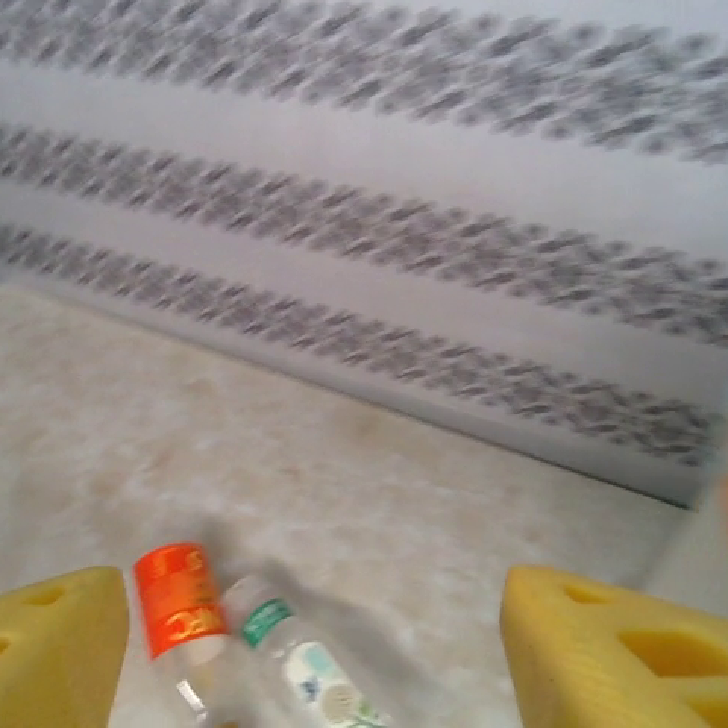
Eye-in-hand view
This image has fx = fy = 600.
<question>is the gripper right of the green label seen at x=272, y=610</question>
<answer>Yes.</answer>
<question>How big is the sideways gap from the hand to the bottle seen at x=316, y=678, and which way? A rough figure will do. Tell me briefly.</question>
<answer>3 millimeters right, approximately.</answer>
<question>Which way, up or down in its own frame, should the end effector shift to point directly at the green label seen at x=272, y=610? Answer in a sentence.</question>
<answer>Move down.</answer>
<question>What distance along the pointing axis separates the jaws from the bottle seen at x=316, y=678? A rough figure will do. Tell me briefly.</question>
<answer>Roughly 196 millimeters ahead of the tips.</answer>
